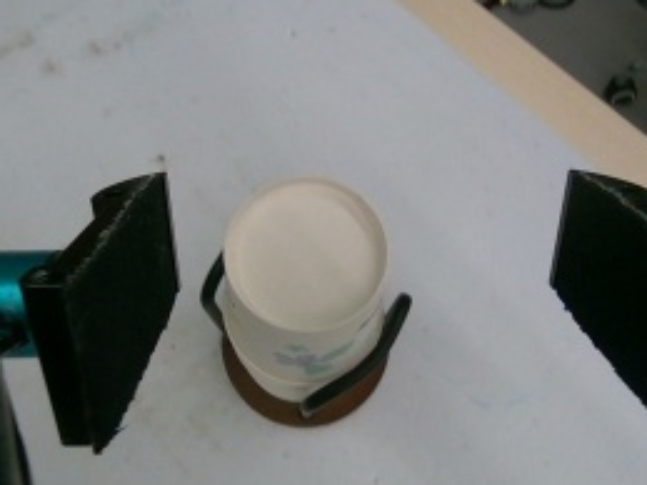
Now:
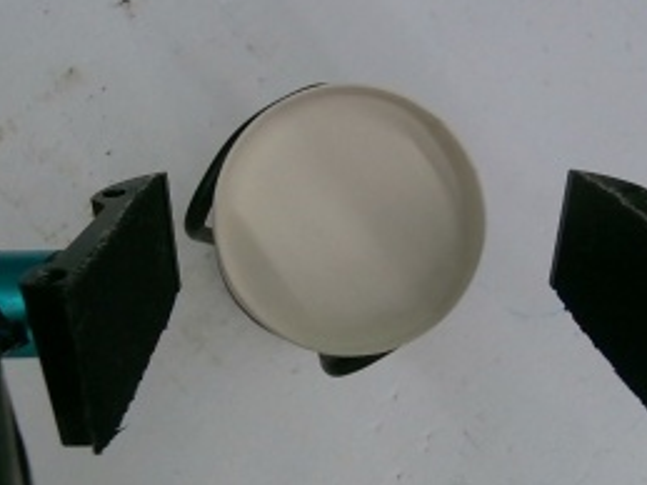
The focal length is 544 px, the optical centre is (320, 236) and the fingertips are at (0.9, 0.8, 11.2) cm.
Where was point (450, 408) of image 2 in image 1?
out of view
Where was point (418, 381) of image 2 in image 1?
[395, 465]
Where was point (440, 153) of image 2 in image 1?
[368, 225]
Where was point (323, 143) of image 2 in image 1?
[291, 215]
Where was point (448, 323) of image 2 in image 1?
[416, 410]
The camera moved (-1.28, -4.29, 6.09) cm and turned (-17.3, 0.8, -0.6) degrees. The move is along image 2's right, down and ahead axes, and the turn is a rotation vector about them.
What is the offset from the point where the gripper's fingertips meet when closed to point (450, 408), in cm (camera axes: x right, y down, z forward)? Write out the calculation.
In image 1: out of view, so can't triangulate
Depth by eye ≈ 29.4 cm
Right of the camera = (x − centre x) × depth ÷ focal length = (450 − 320) × 29.4 ÷ 544 = 7.0 cm
Down from the camera = (y − centre y) × depth ÷ focal length = (408 − 236) × 29.4 ÷ 544 = 9.3 cm
From the fingertips = (right, down, depth) − fingertips = (7.0, 9.3, 29.4) − (0.9, 0.8, 11.2) = (6.1, 8.5, 18.2) cm
Would the fingertips close on that exact spot? no
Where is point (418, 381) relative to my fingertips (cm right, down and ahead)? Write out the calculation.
In image 1: (395, 465)
Lens distortion: small
With the camera's turn undone = (395, 465) rotated by (17.3, -0.8, 0.6) degrees = (381, 289)
Disparity in y = 289 − 381 = -92 px
Pixels from centre = 289 − 236 = 53 px
Depth = (focal length × move down − pixels from centre × move ahead) ÷ disparity = (544 × (-4.29) − 53 × 6.09) ÷ (-92) = (-2333.76 − 322.77) ÷ (-92) = -2656.53 ÷ (-92) = 28.9 cm
Right of the camera = (x − centre x) × depth ÷ focal length = (418 − 320) × 28.9 ÷ 544 = 5.2 cm
Down from the camera = (y − centre y) × depth ÷ focal length = (381 − 236) × 28.9 ÷ 544 = 7.7 cm
From the fingertips = (right, down, depth) − fingertips = (5.2, 7.7, 28.9) − (0.9, 0.8, 11.2) = (4.3, 6.9, 17.7) cm
Would the fingertips close on that exact spot? no
